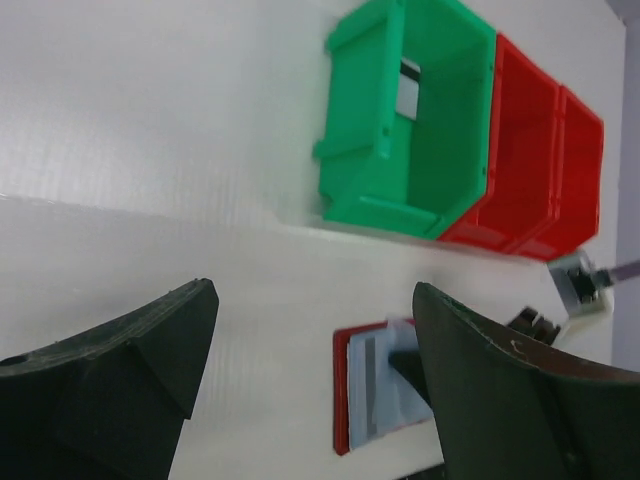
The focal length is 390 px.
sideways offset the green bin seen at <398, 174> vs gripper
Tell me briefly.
Roughly 71 mm to the right.
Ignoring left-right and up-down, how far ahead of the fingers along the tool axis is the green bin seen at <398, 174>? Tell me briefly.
Close to 198 mm.
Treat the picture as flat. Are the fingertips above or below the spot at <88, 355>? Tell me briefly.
The fingertips appear above the spot at <88, 355> in the picture.
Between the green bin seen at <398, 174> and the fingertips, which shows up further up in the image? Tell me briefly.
The green bin seen at <398, 174> is further up in the image.
